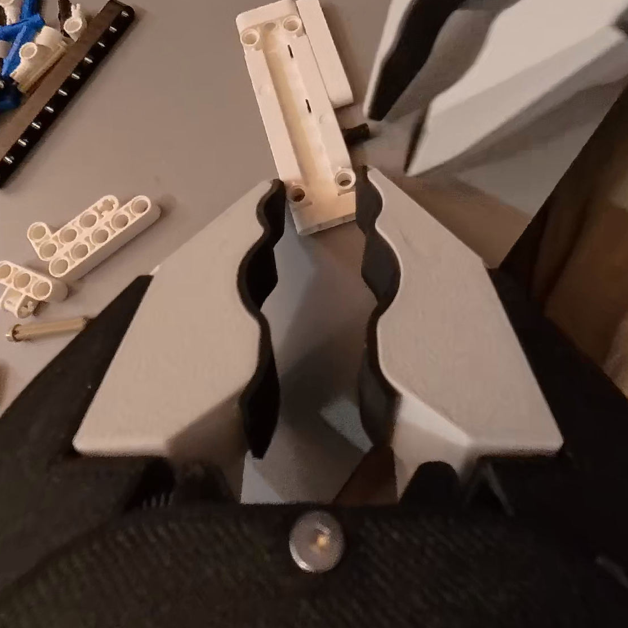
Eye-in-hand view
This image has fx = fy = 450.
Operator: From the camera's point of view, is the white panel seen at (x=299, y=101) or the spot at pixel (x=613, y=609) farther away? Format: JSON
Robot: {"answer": "white panel seen at (x=299, y=101)"}
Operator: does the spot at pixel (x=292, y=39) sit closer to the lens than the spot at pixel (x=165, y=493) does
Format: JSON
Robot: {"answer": false}
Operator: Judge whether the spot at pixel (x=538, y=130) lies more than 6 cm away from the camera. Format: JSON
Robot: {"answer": true}
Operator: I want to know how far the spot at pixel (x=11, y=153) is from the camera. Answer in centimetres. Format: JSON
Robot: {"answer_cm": 16.0}
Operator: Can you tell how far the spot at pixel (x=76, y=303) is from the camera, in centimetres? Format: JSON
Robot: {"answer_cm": 15.6}
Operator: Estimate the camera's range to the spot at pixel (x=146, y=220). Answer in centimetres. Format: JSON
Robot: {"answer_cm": 15.1}
